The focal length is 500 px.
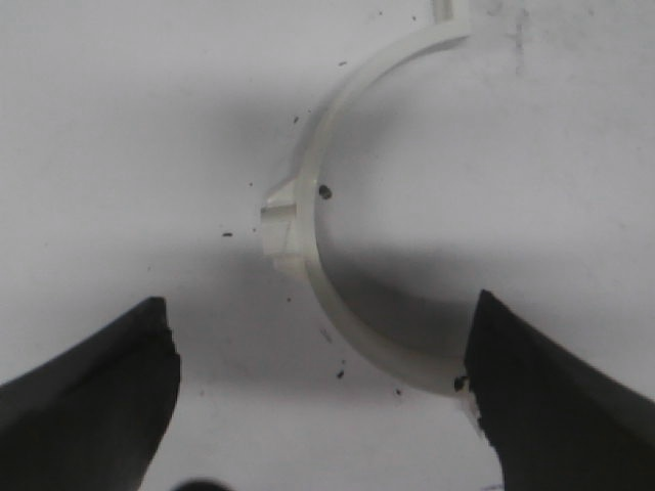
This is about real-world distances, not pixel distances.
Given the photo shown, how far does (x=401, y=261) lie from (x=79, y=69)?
0.131 m

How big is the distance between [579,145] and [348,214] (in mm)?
88

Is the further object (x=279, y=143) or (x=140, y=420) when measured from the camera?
(x=279, y=143)

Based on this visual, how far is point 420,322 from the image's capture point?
188 mm

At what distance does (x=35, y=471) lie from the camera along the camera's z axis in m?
0.067

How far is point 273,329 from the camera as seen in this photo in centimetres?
18.5

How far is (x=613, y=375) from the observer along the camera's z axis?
0.194m

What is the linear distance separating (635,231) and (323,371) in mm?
127

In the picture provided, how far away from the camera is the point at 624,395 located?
0.074 metres

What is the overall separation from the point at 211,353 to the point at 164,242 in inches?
1.73

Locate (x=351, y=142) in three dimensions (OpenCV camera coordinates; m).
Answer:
(0.008, -0.029, 0.179)

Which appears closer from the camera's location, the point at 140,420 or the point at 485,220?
the point at 140,420

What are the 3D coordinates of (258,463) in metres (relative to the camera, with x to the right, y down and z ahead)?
(-0.026, 0.090, 0.190)

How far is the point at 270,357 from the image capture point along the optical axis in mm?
186

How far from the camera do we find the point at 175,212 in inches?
7.03

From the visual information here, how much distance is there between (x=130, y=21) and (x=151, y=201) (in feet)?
0.200

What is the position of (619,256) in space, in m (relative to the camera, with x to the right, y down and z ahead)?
(0.109, 0.012, 0.189)

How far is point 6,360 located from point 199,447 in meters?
0.075

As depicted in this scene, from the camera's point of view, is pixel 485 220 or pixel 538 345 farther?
pixel 485 220

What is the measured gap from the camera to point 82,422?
7.7cm

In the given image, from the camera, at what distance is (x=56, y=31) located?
6.70 inches
